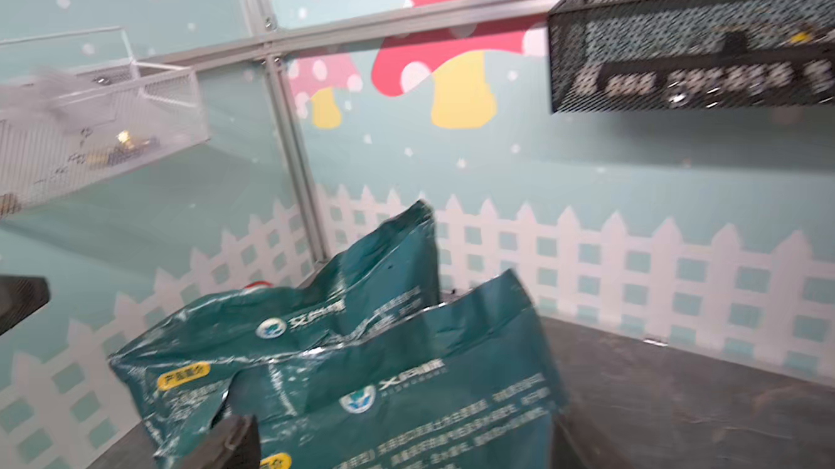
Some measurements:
Prompt: Given the gripper's current pointing direction, how far ahead of the fingertips is the yellow-green fertilizer bag at <236, 330>? [meters]
Response: 0.158 metres.

Prompt: My fingers vs the yellow-green fertilizer bag at <236, 330>: how far apart, left to right? [meters]
Response: Left 0.114 metres.

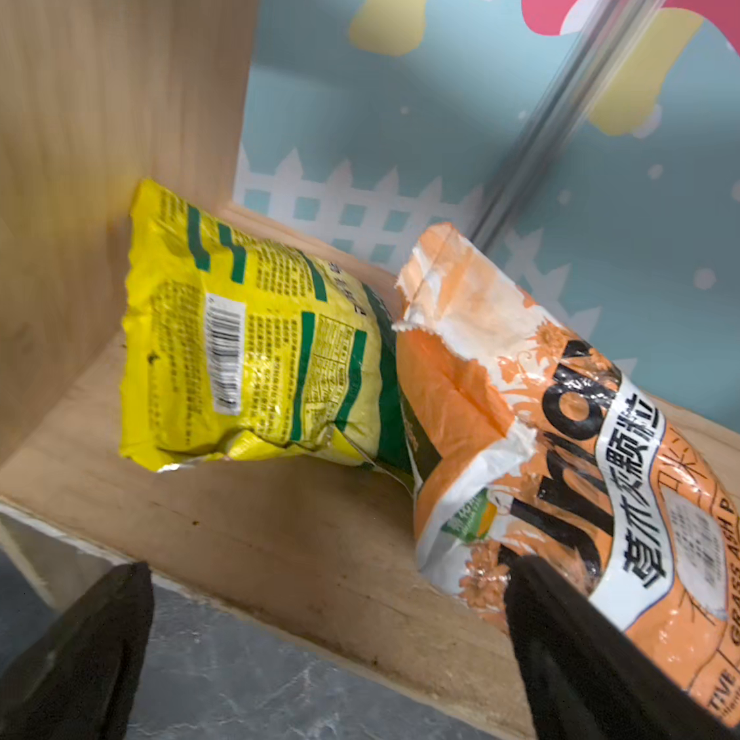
Prompt: Given the gripper's current pointing direction, how far ahead of the fingertips is the orange bag at <557, 468>? [meters]
Response: 0.049 metres.

Prompt: My fingers vs the orange bag at <557, 468>: how far apart, left to right? [meters]
Response: Right 0.073 metres.

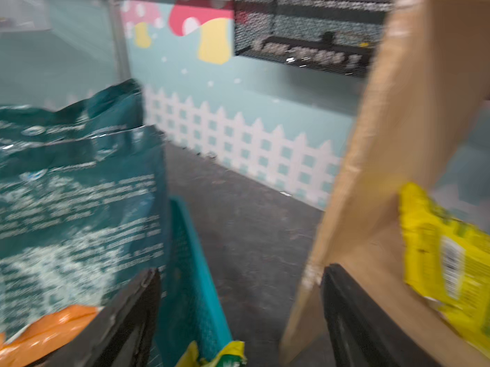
Prompt: Given the gripper's current pointing direction, how far ahead of the fingertips is the yellow bag at <485, 288>? [meters]
Response: 0.040 metres.

Prompt: My fingers vs the yellow bag at <485, 288>: how far apart, left to right? [meters]
Response: Right 0.162 metres.

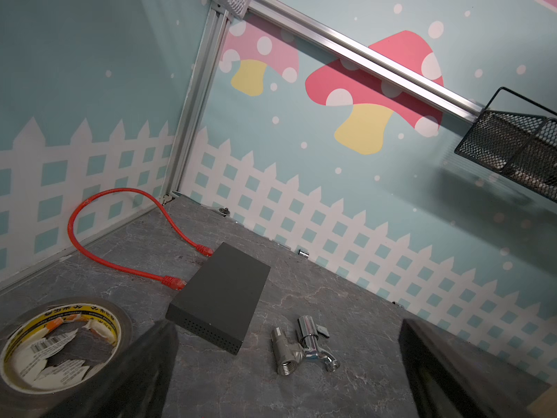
Prompt: Given the gripper's current pointing direction, how far ahead of the fingertips is the tape roll? [meters]
Response: 0.031 metres.

Prompt: My fingers vs the tape roll: how far apart, left to right? [meters]
Response: Left 0.201 metres.

